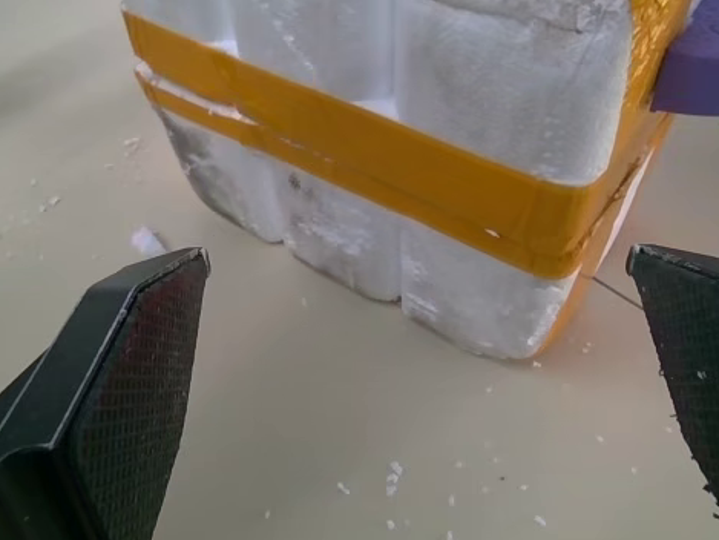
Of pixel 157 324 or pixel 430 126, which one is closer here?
pixel 157 324

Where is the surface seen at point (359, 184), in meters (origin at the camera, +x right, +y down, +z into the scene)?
(0.000, -0.037, 0.260)

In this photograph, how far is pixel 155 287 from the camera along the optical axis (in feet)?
0.255

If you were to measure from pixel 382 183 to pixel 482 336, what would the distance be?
0.304 feet

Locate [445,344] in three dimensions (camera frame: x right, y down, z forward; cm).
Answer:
(4.3, 3.8, 31.2)

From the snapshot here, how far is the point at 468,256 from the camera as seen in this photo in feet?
0.830

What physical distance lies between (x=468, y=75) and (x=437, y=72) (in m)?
0.011

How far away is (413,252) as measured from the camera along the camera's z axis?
276 millimetres

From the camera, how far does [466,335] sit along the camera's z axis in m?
0.297

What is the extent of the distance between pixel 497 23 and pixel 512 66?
1.3cm

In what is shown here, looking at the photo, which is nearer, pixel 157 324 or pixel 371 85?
pixel 157 324

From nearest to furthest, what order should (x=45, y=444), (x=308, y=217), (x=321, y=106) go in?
1. (x=45, y=444)
2. (x=321, y=106)
3. (x=308, y=217)

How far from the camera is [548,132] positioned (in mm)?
179

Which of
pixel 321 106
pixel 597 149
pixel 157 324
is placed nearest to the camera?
pixel 157 324

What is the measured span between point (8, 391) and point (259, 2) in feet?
0.632

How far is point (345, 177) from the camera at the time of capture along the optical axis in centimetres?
26.2

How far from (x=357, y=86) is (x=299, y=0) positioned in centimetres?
3.6

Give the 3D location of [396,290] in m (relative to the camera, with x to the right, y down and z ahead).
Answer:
(0.019, 0.010, 0.310)

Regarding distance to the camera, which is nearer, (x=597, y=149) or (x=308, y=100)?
(x=597, y=149)

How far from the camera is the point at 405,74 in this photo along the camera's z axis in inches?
7.80

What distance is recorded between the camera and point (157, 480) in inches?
3.00

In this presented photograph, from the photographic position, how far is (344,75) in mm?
217
